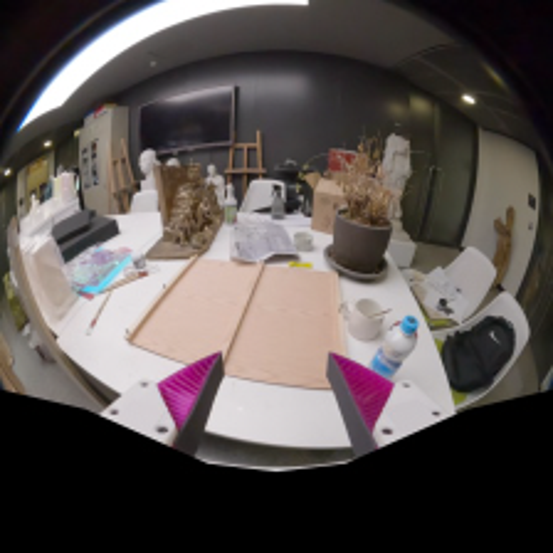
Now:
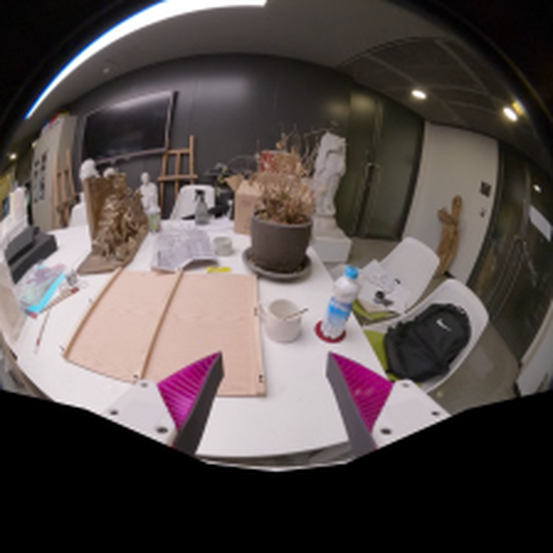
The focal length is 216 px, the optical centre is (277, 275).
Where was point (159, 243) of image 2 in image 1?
[236, 234]
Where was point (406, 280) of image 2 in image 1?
[466, 289]
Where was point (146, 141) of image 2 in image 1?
[209, 135]
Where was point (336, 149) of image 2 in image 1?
[402, 151]
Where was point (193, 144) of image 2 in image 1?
[260, 139]
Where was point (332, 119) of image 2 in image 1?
[395, 121]
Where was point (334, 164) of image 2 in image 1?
[401, 166]
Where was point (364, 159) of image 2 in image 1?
[426, 162]
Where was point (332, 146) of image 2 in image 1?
[398, 148]
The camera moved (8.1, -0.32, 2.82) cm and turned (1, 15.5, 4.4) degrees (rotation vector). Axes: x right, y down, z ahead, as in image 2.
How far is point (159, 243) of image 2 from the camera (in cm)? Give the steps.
Match in image 1: (236, 234)
Lens distortion: too large to triangulate
Depth ≈ 90.1 cm
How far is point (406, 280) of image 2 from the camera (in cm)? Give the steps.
Match in image 1: (466, 289)
Lens distortion: too large to triangulate
Depth ≈ 129.6 cm
